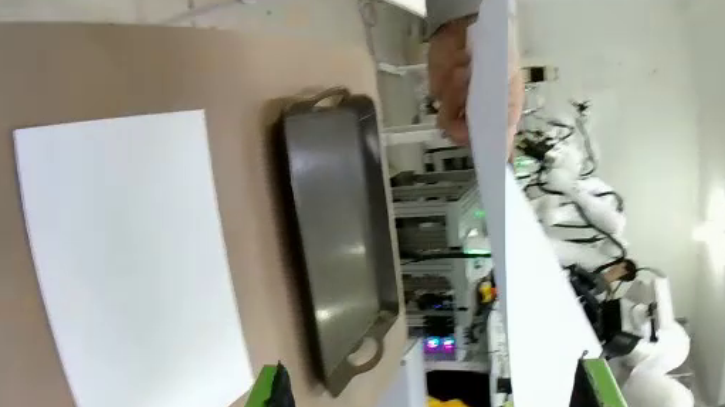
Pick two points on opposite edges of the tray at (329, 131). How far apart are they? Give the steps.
Physical size ≈ 41.2 cm
Opposite edges: (323, 92), (360, 373)
Size in pixels = √((360 − 323)² + (373 − 92)²) = 283 px
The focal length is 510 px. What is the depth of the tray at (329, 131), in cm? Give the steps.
Distance from the camera = focal length × physical size / size in pixels = 510 × 41.2 / 283 = 74.2 cm
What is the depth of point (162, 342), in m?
0.398
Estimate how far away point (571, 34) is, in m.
5.139
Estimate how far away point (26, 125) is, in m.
0.276
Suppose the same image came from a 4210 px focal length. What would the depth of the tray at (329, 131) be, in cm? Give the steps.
Distance from the camera = focal length × physical size / size in pixels = 4210 × 41.2 / 283 = 612.9 cm
